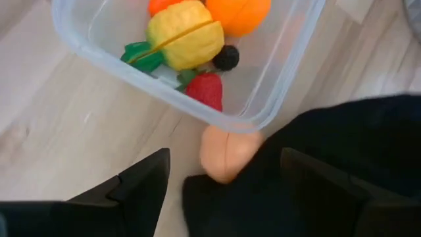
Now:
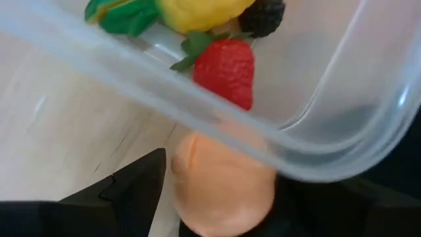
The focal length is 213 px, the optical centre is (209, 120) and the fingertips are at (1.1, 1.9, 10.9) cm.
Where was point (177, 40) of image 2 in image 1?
[175, 74]
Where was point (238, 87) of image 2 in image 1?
[213, 99]
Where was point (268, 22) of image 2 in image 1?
[229, 62]
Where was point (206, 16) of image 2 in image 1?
[192, 61]
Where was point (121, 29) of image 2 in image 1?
[145, 68]
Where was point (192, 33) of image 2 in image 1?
[183, 70]
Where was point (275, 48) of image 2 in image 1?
[236, 76]
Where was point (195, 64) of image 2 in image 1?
[186, 88]
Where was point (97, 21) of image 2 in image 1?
[131, 64]
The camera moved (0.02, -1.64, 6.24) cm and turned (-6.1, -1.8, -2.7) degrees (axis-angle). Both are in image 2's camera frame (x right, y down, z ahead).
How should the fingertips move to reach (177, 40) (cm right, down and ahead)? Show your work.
Match in image 1: (175, 74)
Lens distortion: small
Corrected for the turn = (175, 74) rotated by (6.1, 1.8, 2.7) degrees = (184, 48)
Shift in y = 48 − 40 = 8 px, too small to triangulate
Estimated depth ≈ 12.0 cm
Right of the camera = (x − centre x) × depth / focal length = (177 − 209) × 12.0 / 213 = -1.8 cm
Down from the camera = (y − centre y) × depth / focal length = (40 − 120) × 12.0 / 213 = -4.5 cm
Offset = (right, down, depth) − fingertips = (-1.8, -4.5, 12.0) − (1.1, 1.9, 10.9) = (-2.9, -6.4, 1.1) cm
Between the fingers? no
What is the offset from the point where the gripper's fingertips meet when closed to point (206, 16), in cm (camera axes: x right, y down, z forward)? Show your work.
Match in image 1: (192, 61)
Lens distortion: small
Corrected for the turn = (192, 61) rotated by (6.1, 1.8, 2.7) degrees = (202, 35)
Shift in y = 35 − 16 = 19 px
Pixels from centre = 35 − 120 = -85 px
Depth = (focal length × move down − pixels from centre × move ahead) / shift = (213 × (-1.64) − (-85) × 6.24) / 19 = (-349.32 − (-530.4)) / 19 = 181.08 / 19 = 9.5 cm
Right of the camera = (x − centre x) × depth / focal length = (206 − 209) × 9.5 / 213 = -0.1 cm
Down from the camera = (y − centre y) × depth / focal length = (16 − 120) × 9.5 / 213 = -4.6 cm
Offset = (right, down, depth) − fingertips = (-0.1, -4.6, 9.5) − (1.1, 1.9, 10.9) = (-1.2, -6.5, -1.4) cm
Between the fingers? no
